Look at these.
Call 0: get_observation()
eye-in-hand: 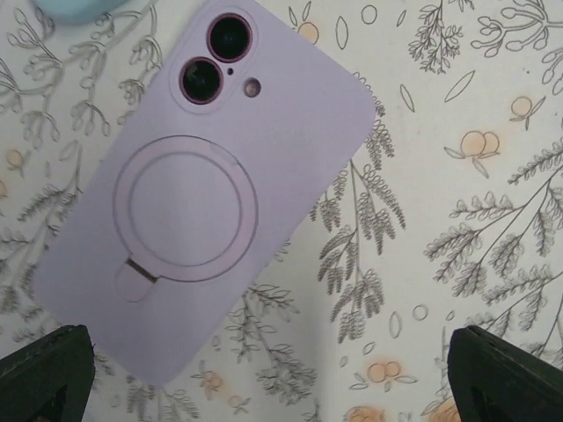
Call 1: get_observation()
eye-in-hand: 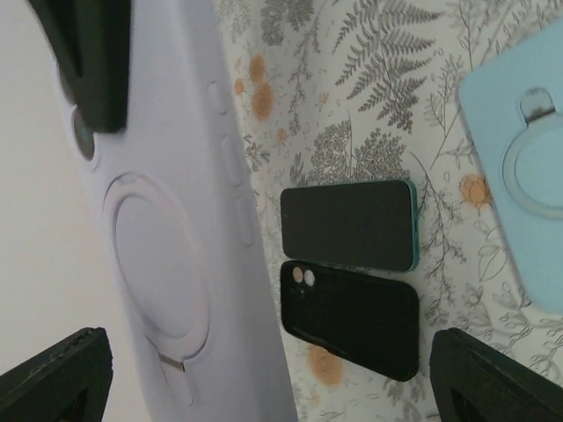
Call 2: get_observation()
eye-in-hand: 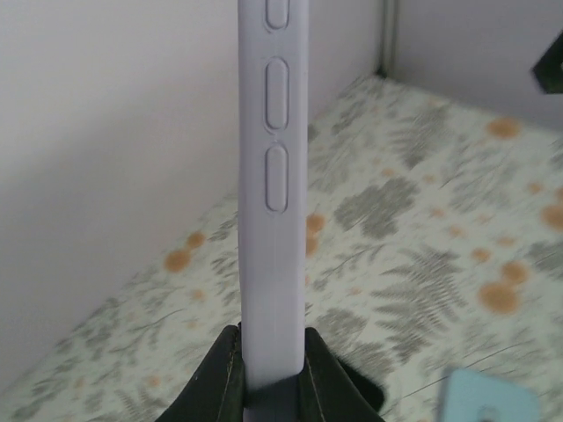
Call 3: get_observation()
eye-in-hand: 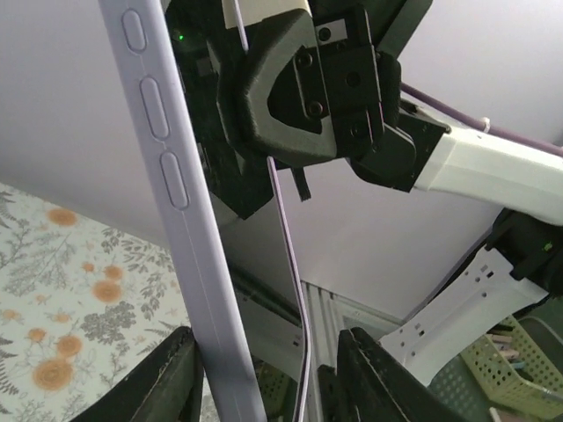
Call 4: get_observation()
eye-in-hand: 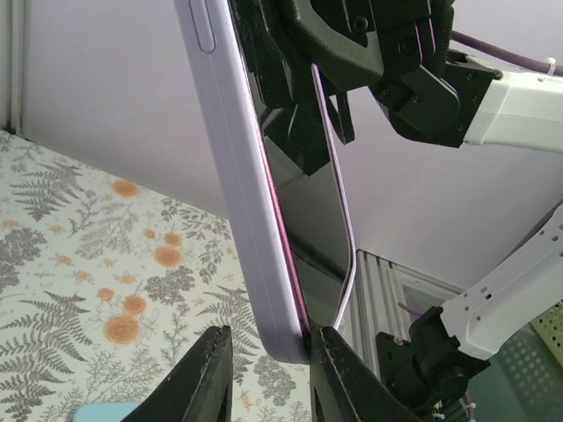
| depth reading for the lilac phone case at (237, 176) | 3.4 inches |
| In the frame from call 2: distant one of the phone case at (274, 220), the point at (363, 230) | the point at (363, 230) |
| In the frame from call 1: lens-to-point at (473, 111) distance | 9.5 inches |
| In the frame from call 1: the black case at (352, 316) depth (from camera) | 13.0 inches |
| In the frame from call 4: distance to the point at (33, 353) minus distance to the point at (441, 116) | 5.4 inches |
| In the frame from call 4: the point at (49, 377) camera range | 15.2 inches |
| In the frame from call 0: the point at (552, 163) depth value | 5.6 inches |
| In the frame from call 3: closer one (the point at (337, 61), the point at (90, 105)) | the point at (337, 61) |
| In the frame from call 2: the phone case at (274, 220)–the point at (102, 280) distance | 19.7 inches |
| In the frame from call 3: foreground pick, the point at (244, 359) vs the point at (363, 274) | the point at (244, 359) |
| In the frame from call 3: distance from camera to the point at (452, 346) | 17.8 inches |
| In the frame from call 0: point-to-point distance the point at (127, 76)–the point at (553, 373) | 6.2 inches |
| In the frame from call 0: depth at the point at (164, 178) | 6.1 inches |
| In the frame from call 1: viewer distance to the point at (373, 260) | 12.2 inches |
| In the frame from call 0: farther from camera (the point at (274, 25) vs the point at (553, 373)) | the point at (274, 25) |
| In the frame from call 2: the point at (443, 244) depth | 19.4 inches |
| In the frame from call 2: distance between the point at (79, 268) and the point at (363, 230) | 14.6 inches |
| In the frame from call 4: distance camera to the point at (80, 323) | 17.4 inches |
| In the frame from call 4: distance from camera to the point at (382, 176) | 28.5 inches |
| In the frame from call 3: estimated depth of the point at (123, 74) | 2.8 inches |
